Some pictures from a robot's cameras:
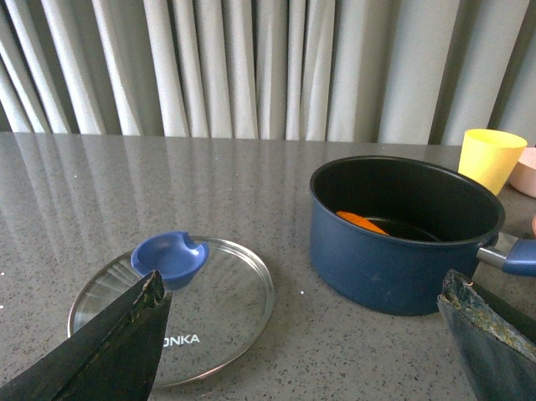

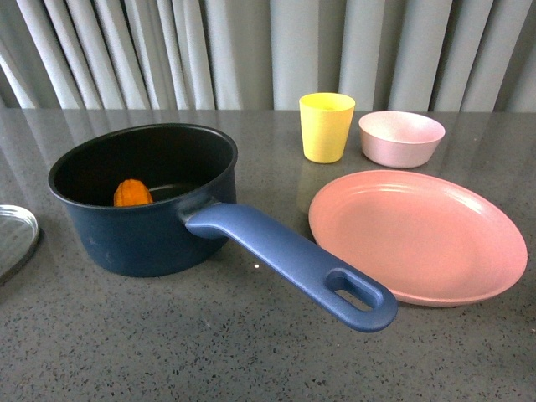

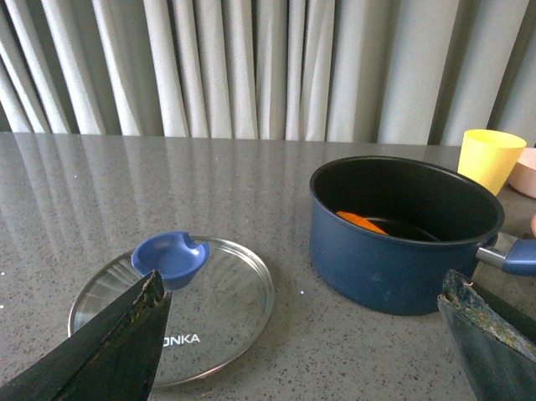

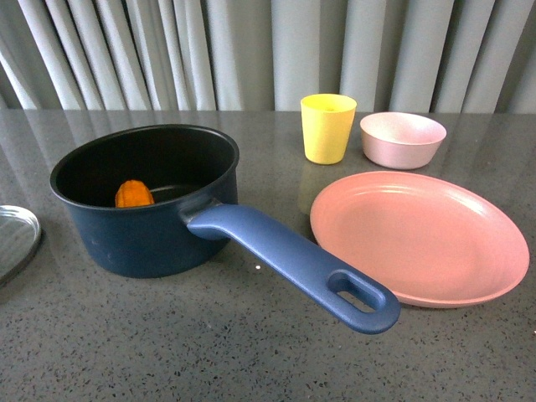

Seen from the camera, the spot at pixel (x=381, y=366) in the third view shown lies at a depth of 9.7 in.
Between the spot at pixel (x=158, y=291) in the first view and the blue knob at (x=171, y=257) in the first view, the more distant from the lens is the blue knob at (x=171, y=257) in the first view.
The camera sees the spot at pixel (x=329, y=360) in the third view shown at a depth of 9.9 in.
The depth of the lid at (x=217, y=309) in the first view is 11.4 in.
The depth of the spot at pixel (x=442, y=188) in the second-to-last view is 14.2 in.
